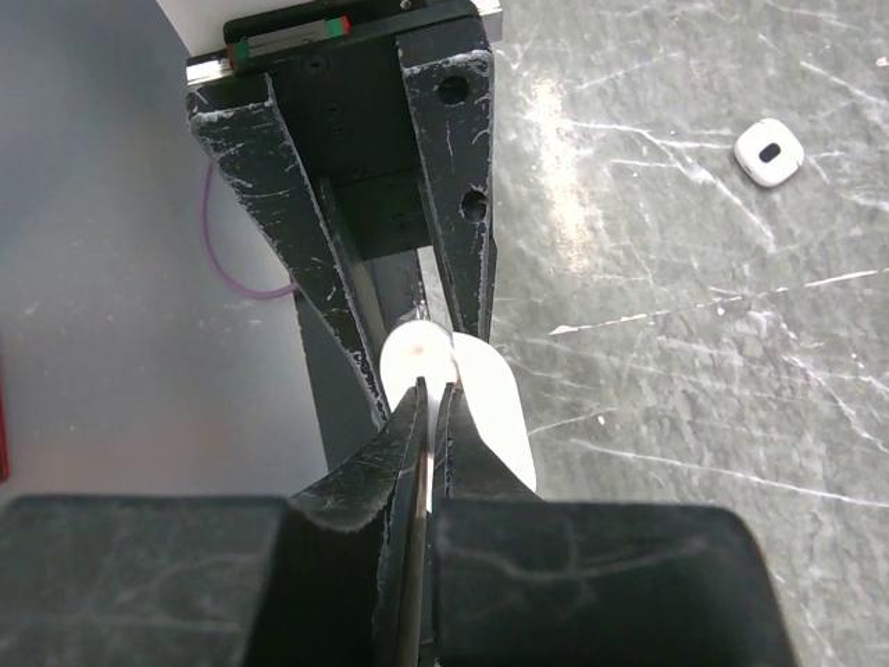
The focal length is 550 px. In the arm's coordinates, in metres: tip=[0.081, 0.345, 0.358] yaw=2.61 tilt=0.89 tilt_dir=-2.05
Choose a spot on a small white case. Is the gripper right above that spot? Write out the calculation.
Small white case: pixel (770, 153)
Where the gripper would land: (477, 356)
Gap right in the picture ~ 0.249 m
Gap up in the picture ~ 0.173 m
Picture right, in the arm's axes = (cos(yaw), sin(yaw)) = (cos(2.61), sin(2.61)) = (-0.862, 0.507)
Picture up, in the arm's axes = (-sin(yaw), cos(yaw)) = (-0.507, -0.862)
Move = gap right * picture right + gap up * picture up = 0.249 * (-0.862, 0.507) + 0.173 * (-0.507, -0.862) = (-0.302, -0.023) m
Target = tip + move = (0.081, 0.345) + (-0.302, -0.023) = (-0.221, 0.322) m
Distance to move = sqrt((-0.302)**2 + (-0.023)**2) = 0.303 m
Lined up (within 0.02 m)? 0.303 >= 0.02, so no
